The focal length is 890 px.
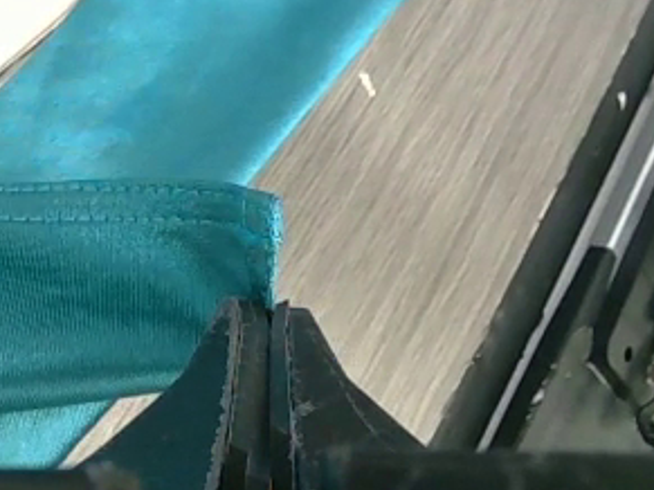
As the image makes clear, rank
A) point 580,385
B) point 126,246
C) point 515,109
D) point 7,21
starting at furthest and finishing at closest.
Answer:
1. point 580,385
2. point 515,109
3. point 7,21
4. point 126,246

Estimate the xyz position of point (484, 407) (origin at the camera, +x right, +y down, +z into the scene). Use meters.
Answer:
(0.055, 0.057, 0.313)

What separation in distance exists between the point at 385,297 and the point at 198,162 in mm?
80

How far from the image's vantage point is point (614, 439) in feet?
1.188

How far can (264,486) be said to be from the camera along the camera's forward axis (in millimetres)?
79

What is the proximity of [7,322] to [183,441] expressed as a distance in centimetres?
10.5

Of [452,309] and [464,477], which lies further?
[452,309]

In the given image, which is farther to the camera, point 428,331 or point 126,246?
point 428,331

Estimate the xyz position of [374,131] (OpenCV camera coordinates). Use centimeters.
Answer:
(1.4, -3.5, 26.8)

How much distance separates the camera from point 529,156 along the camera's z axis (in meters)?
0.319

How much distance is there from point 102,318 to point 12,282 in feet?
0.064

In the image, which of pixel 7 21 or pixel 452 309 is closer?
pixel 7 21

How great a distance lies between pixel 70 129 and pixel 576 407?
0.228 meters

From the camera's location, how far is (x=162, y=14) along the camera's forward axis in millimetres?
217

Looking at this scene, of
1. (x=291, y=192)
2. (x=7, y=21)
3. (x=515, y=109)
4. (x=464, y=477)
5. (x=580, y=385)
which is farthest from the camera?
(x=580, y=385)

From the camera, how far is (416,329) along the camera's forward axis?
28.6cm

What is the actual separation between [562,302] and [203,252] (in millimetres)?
219

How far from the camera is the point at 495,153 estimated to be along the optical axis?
0.306 m

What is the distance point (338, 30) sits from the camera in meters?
0.256

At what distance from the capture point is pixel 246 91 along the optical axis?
23.5 centimetres

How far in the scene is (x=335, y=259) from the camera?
0.855 feet

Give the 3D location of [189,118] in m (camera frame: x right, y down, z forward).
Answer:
(-0.035, -0.033, 0.224)

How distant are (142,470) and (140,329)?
0.102 meters
